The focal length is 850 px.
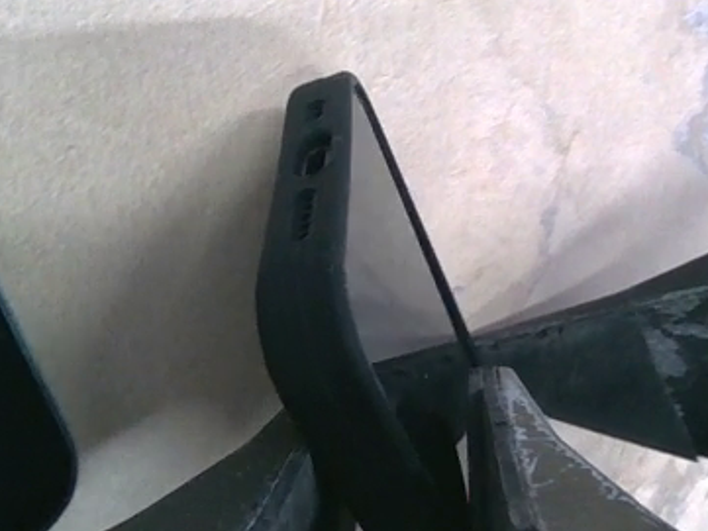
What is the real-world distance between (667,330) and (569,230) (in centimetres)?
4.8

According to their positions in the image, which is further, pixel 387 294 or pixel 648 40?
pixel 648 40

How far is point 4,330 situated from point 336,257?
0.052 metres

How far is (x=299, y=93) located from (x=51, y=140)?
41 mm

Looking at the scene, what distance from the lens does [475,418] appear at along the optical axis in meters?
0.128

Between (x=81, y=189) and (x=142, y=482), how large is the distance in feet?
0.177

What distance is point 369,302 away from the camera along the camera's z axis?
13.2cm

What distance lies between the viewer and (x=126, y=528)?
8.3 cm

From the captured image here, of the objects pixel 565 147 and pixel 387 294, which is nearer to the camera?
pixel 387 294

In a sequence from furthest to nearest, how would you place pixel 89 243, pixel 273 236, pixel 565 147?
pixel 565 147, pixel 89 243, pixel 273 236

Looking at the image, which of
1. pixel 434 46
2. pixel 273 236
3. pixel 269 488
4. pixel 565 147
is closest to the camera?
pixel 269 488

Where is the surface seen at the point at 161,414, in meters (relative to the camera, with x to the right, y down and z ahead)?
(-0.034, 0.027, 0.158)

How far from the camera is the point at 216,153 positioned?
0.156 metres

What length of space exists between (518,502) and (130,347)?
87 mm

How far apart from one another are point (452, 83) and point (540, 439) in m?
0.105

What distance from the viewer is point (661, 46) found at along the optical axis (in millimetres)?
241

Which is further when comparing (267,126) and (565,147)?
(565,147)

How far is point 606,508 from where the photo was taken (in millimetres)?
82

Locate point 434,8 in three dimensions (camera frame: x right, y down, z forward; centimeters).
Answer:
(1.8, -5.6, 18.2)

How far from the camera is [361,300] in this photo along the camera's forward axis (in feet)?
0.416

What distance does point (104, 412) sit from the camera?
0.496ft

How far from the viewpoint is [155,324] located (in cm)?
15.4

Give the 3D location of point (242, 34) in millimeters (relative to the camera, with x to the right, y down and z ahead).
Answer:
(-20, -42, 155)
